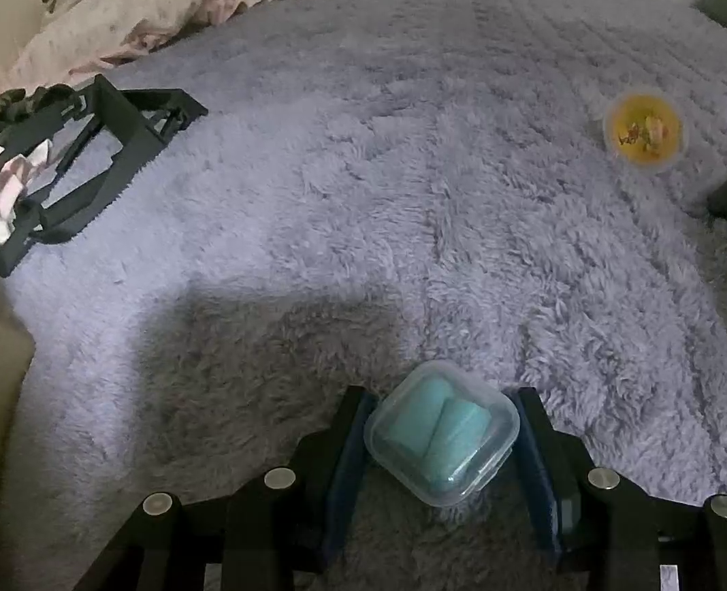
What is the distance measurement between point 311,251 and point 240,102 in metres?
0.162

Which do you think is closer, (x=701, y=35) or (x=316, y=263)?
(x=316, y=263)

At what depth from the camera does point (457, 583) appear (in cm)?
8.1

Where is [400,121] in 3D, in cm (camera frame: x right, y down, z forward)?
(1.7, -9.2, 21.0)

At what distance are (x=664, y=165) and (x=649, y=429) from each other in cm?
15.3

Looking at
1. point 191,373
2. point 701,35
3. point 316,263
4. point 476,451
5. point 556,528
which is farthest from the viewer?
point 701,35

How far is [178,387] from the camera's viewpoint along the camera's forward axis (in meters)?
0.127

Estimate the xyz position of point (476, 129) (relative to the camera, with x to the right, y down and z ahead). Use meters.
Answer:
(0.056, -0.086, 0.199)

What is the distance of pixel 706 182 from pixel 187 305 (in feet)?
0.829

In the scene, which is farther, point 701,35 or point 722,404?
point 701,35

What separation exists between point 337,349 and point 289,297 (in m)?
0.028

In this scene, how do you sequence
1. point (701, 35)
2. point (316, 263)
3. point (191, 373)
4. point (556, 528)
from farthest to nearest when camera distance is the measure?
point (701, 35) > point (316, 263) > point (191, 373) > point (556, 528)

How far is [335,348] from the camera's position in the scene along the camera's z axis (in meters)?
0.129

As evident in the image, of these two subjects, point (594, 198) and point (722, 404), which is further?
point (594, 198)

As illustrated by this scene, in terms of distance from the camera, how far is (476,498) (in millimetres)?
94

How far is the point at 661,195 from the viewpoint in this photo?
0.157 m

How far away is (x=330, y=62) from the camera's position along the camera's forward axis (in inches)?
11.13

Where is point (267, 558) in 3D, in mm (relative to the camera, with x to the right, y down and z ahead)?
(-17, 42, 57)

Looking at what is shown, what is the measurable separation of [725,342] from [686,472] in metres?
0.055

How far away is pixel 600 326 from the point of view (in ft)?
0.392

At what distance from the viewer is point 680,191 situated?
158mm

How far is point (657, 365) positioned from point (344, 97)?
22.0 centimetres

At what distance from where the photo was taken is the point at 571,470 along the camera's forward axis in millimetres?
71
